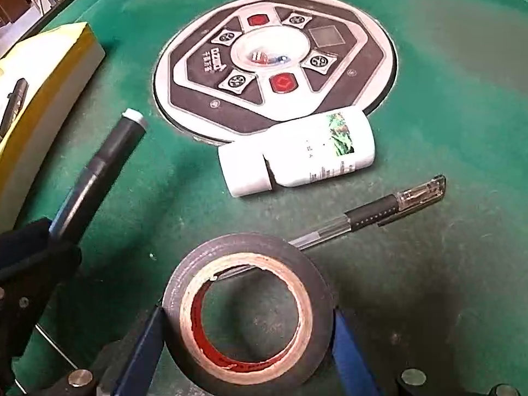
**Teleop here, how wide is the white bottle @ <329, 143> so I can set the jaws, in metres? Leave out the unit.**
0.033

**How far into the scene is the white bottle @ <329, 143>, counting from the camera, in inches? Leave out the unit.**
6.2

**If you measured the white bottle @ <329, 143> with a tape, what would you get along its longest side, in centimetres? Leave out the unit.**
7.8

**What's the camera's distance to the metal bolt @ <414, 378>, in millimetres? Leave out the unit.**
72

